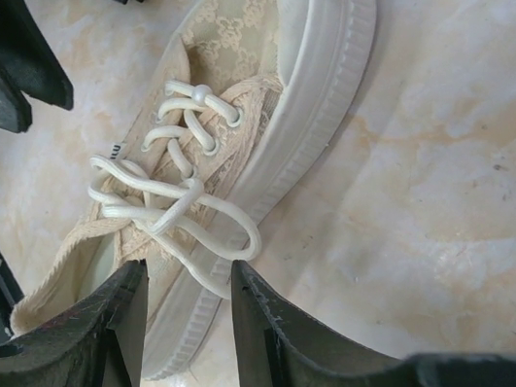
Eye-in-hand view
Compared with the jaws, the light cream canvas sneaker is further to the right in the image.
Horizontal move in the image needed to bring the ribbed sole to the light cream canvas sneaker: left.
